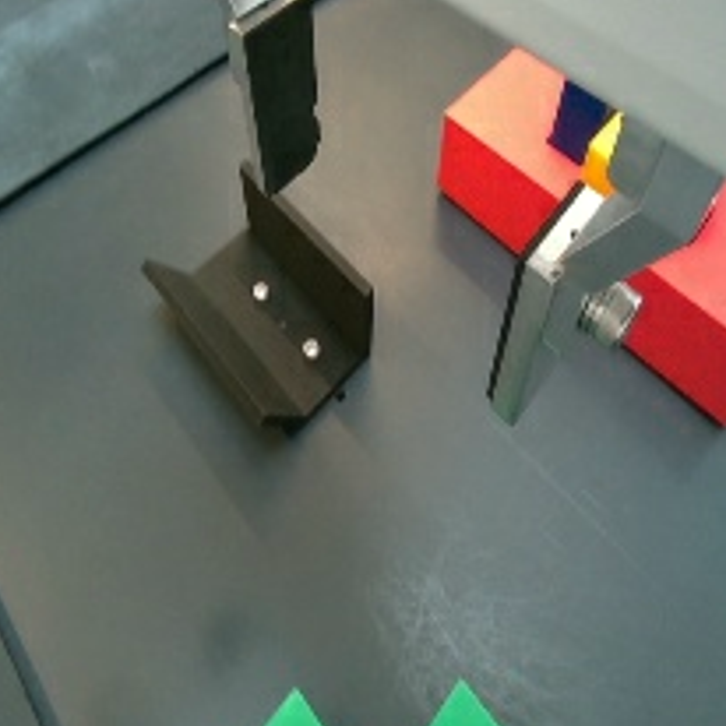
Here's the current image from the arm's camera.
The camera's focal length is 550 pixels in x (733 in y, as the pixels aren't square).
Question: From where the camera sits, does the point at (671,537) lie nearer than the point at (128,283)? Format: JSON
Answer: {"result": true}

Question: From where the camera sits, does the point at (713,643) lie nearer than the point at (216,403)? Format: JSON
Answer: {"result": true}

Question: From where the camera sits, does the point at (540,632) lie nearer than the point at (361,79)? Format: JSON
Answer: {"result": true}

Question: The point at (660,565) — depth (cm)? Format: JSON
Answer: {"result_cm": 29.8}

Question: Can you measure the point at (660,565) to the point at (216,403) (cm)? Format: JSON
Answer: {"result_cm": 26.6}

